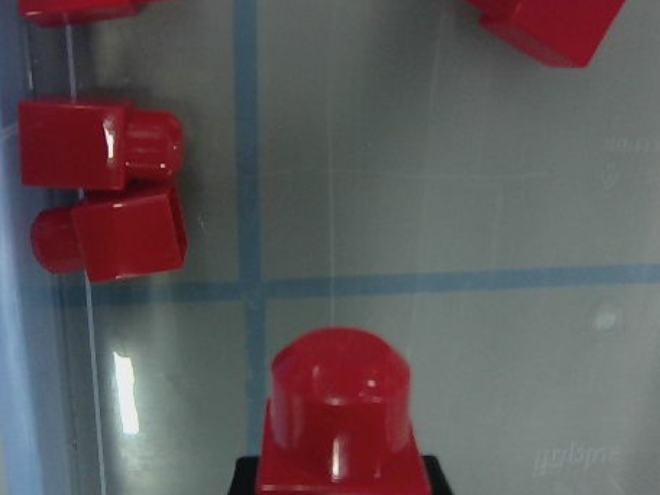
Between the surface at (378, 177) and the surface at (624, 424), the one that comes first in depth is the surface at (378, 177).
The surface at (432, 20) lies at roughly 11 in from the camera.
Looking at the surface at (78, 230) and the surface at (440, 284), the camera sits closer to the surface at (78, 230).
